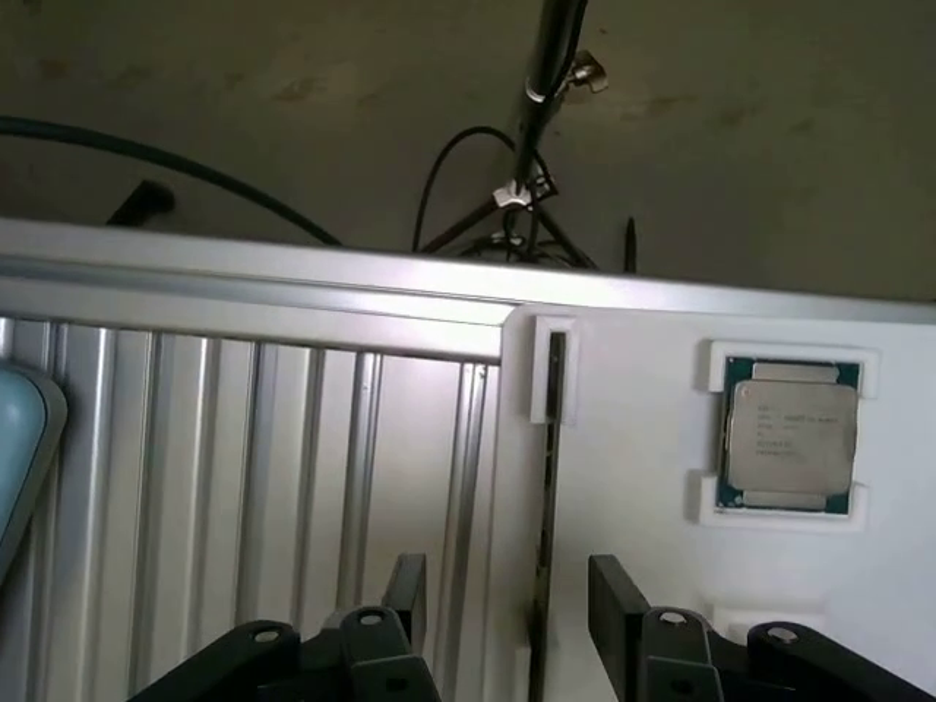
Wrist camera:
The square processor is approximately 4.4 cm in width.
